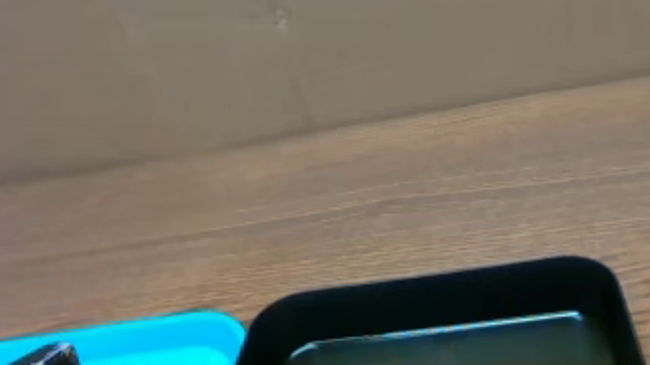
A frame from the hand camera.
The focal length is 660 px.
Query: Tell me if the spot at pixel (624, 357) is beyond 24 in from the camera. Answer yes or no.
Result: no
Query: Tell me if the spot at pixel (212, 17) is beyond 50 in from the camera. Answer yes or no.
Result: no
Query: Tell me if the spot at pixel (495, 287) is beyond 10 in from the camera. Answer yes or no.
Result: yes
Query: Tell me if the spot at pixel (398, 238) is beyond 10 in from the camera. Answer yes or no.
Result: yes
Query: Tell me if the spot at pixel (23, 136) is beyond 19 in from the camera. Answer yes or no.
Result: yes
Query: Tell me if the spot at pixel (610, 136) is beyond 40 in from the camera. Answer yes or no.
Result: no
